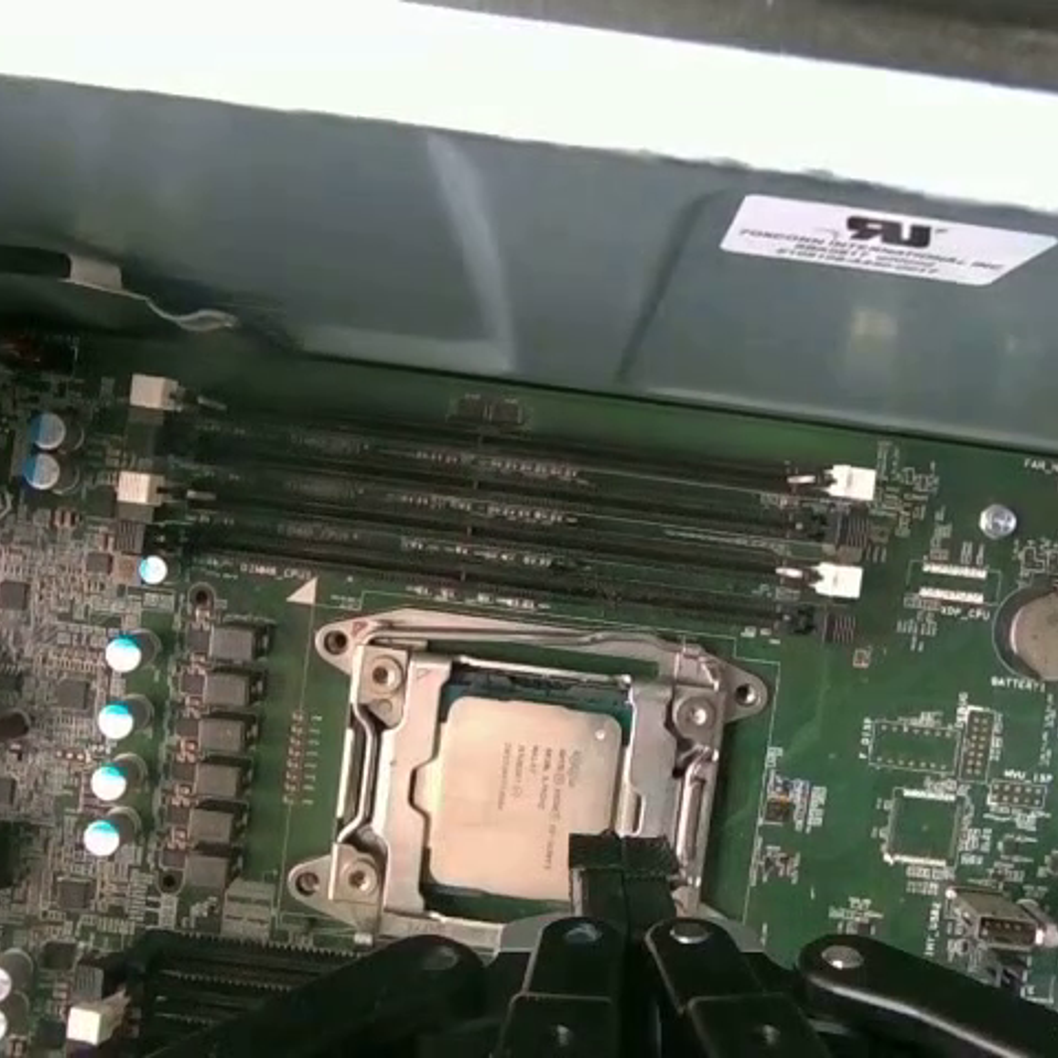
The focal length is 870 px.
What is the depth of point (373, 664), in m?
0.194
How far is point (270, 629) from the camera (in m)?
0.202
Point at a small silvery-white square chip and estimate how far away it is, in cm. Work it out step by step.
Position in the image: (527, 776)
Edges: (502, 893), (530, 703)
Apparent size = √((530 - 502)² + (893 - 703)²) = 192 px
Real size ≈ 4.4 cm
Distance = focal length · real size / apparent size = 870 · 4.4 / 192 = 19.9 cm
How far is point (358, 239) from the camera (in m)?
0.120
